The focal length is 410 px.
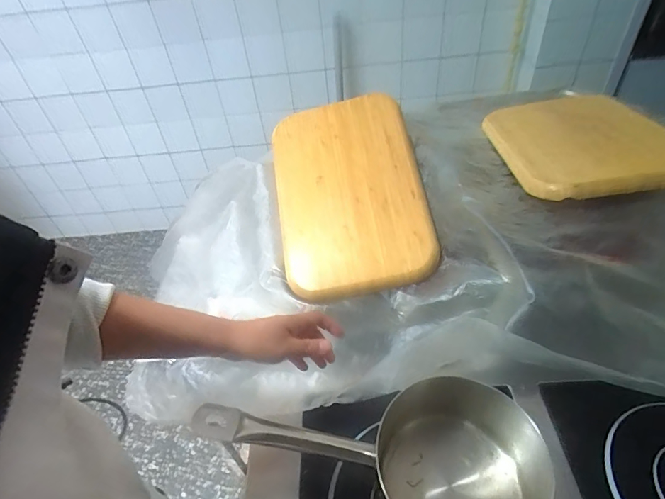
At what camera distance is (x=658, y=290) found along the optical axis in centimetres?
51.2

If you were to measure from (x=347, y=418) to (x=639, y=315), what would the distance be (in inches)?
15.25

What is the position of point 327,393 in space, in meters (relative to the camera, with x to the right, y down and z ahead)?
(-0.007, 0.208, 0.590)

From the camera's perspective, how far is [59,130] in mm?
1763

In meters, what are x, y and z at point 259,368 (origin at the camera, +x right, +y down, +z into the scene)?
(-0.110, 0.180, 0.613)

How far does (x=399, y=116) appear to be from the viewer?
0.696 m

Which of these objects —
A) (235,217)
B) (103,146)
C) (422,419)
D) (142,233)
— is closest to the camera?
(422,419)

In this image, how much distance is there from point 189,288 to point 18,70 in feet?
4.957

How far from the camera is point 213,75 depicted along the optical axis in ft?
5.266

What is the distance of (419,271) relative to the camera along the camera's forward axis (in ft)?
1.960

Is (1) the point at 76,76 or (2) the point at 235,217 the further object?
(1) the point at 76,76

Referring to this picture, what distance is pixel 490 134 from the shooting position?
768 mm

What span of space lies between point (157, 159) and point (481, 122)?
4.944ft

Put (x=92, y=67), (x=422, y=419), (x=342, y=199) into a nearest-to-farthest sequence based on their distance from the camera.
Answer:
1. (x=422, y=419)
2. (x=342, y=199)
3. (x=92, y=67)

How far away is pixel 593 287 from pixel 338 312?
1.088 feet

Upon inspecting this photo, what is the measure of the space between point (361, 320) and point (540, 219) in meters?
0.291

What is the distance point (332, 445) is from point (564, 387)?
1.224ft

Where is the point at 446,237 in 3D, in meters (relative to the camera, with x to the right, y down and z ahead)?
(0.171, -0.017, 0.607)

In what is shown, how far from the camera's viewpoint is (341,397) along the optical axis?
0.560 meters

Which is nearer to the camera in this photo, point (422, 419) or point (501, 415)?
point (501, 415)

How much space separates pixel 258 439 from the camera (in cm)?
45.8

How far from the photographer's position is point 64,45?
152.6 cm

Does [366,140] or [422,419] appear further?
[366,140]
